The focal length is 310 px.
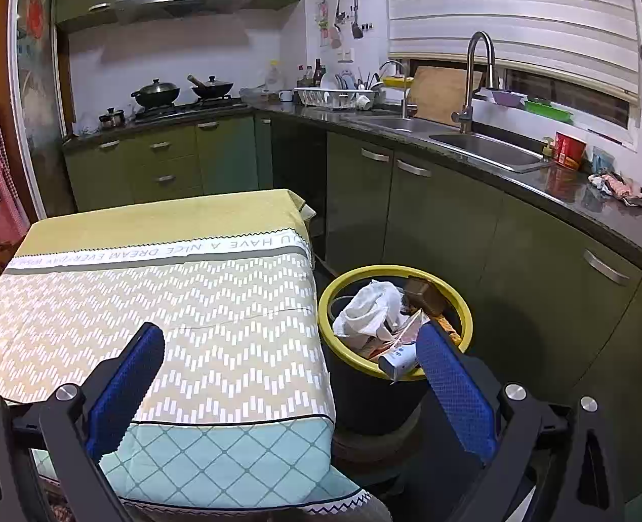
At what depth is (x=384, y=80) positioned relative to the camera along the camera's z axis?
1.528 meters

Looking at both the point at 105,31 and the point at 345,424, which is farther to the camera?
the point at 105,31

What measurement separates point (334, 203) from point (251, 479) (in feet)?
4.088

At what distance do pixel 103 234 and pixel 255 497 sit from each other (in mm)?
567

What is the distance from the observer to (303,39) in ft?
6.214

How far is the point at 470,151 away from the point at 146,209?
867 millimetres

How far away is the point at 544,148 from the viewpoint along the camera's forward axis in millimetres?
845

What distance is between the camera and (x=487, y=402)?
7.1 centimetres

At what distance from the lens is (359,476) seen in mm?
547

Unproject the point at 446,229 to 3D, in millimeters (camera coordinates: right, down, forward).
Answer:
(369, -88, 859)

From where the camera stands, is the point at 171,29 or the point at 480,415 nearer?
the point at 480,415

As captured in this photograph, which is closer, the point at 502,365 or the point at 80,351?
the point at 80,351

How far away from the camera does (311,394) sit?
0.281 metres

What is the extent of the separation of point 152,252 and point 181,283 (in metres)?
0.125

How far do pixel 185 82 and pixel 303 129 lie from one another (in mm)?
1303

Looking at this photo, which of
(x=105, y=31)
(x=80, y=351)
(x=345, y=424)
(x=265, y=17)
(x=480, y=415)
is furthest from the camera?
(x=265, y=17)

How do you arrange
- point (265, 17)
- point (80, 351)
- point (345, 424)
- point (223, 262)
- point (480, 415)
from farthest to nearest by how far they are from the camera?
point (265, 17) > point (345, 424) > point (223, 262) > point (80, 351) > point (480, 415)

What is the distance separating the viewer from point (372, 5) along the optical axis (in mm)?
1384

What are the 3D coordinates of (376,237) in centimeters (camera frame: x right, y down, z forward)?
(21.4, -8.9, 117.3)

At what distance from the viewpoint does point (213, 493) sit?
188mm

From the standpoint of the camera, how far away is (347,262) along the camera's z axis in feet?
4.676

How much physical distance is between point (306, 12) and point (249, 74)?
0.716 meters

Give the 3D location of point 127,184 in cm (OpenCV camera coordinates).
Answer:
(-122.2, -47.8, 166.0)
